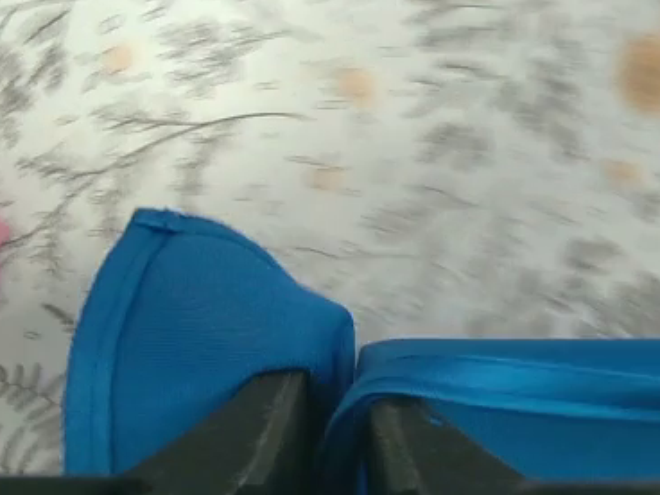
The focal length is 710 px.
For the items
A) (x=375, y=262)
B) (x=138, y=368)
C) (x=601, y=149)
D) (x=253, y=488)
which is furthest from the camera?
(x=601, y=149)

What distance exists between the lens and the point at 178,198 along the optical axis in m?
0.258

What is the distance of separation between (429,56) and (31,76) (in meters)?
0.151

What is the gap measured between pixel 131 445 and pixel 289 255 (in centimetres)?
15.9

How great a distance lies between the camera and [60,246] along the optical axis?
0.804ft

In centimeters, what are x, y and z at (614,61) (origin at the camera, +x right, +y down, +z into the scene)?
(12.8, -8.4, 31.8)

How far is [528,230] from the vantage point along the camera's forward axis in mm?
304

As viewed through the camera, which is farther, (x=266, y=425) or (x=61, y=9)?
(x=61, y=9)

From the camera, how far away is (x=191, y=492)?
0.235 feet

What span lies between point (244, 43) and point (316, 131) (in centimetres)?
4.2

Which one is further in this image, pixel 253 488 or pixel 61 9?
pixel 61 9

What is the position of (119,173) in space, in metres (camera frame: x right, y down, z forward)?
(-0.074, -0.026, 0.251)

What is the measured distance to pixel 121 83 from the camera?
0.824ft

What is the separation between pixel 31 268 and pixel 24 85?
6.2 cm

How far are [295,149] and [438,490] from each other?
0.688ft

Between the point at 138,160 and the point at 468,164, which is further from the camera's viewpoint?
the point at 468,164

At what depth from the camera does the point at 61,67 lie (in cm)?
24.5

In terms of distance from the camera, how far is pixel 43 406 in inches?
9.56

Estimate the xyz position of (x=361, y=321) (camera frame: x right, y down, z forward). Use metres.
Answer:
(0.013, 0.030, 0.280)

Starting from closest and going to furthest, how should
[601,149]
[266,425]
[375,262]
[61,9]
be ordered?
[266,425] < [61,9] < [375,262] < [601,149]

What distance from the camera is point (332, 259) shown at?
0.905 feet

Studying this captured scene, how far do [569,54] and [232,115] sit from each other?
0.502 ft

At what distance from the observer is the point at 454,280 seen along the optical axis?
29.3 centimetres
